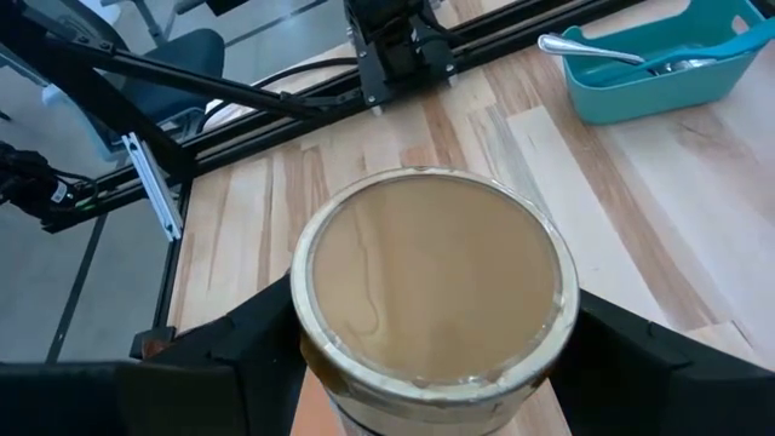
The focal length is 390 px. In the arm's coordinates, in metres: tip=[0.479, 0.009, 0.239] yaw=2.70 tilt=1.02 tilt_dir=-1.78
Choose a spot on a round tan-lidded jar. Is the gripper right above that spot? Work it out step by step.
Round tan-lidded jar: at (431, 297)
Going straight down, the gripper lands at: (426, 286)
Error right in the image: about 0.007 m
Error up in the image: about -0.014 m
Image right, in the arm's axes = (cos(yaw), sin(yaw)) = (cos(2.70), sin(2.70)) = (-0.904, 0.427)
Image up, in the arm's axes = (-sin(yaw), cos(yaw)) = (-0.427, -0.904)
Move = error right * image right + error up * image up = 0.007 * (-0.904, 0.427) + (-0.014) * (-0.427, -0.904) = (0.000, 0.016) m
Goal = tip + move = (0.479, 0.009) + (0.000, 0.016) = (0.479, 0.025) m
Distance to move = sqrt(0.000^2 + 0.016^2) = 0.016 m
Lined up (within 0.02 m)? 0.016 < 0.02, so yes
